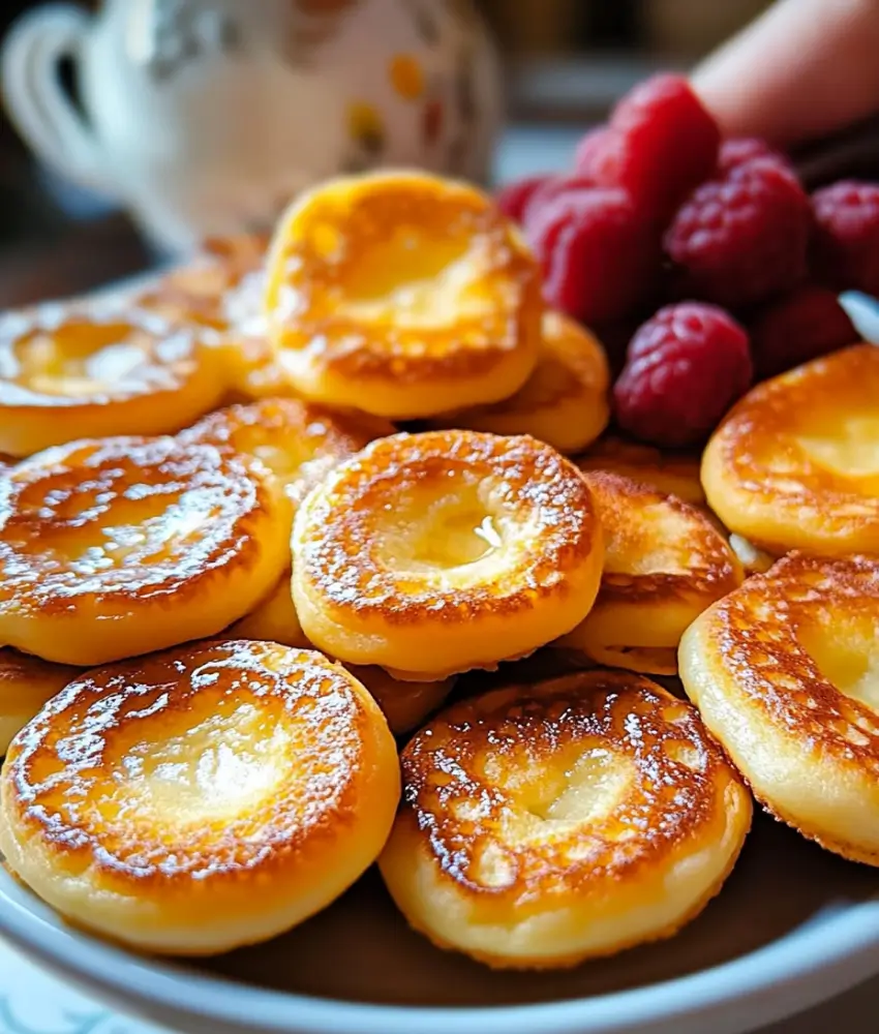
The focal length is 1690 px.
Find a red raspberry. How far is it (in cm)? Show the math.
Location: (741, 236)
Opposite edges: (678, 295), (798, 183)
Apparent span = √((798 - 678)² + (295 - 183)²) = 164 px
Actual span ≈ 2.6 cm
Distance = focal length × actual span / apparent span = 1690 × 2.6 / 164 = 26.8 cm
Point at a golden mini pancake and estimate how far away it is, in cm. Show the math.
Location: (562, 820)
Opposite edges: (382, 863), (738, 780)
Apparent span = √((738 - 382)² + (863 - 780)²) = 366 px
Actual span ≈ 4.5 cm
Distance = focal length × actual span / apparent span = 1690 × 4.5 / 366 = 20.8 cm
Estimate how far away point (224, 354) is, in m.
0.276
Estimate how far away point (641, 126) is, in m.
0.279
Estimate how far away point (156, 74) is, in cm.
33.2
